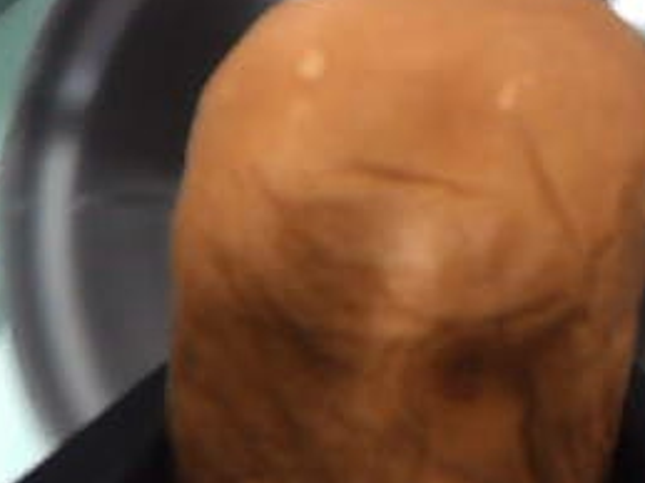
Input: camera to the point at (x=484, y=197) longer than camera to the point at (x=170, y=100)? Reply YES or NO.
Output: NO.
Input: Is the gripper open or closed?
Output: Not fully closed; an object is between the jaws
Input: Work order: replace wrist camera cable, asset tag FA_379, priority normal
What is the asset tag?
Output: FA_379
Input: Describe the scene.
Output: A rounded, brownish-orange object with dark creases and mottling fills most of the view. Black gripper parts show at the lower left and right edges. Behind it on the left is a dark, round, shiny container-like item on a pale greenish background.
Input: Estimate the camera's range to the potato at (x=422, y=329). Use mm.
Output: Approx. 91 mm.
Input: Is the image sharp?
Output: No, it's blurry
